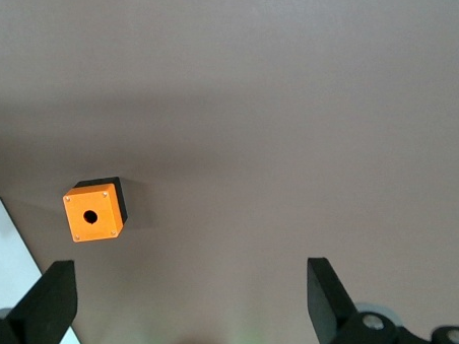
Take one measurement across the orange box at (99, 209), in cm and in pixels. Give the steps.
Actual size ≈ 8.8 cm
Edge pixels: (67, 216), (124, 204)
Size in pixels = √((124 − 67)² + (216 − 204)²) = 58 px
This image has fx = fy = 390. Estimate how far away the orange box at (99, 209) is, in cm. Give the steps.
Distance from the camera = focal length × actual size ÷ size in pixels = 390 × 8.8 ÷ 58 = 59.2 cm
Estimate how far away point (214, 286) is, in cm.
69.4
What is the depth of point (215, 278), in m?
0.69
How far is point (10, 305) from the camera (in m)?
0.59
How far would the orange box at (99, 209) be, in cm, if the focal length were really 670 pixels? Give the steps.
Distance from the camera = focal length × actual size ÷ size in pixels = 670 × 8.8 ÷ 58 = 101.7 cm
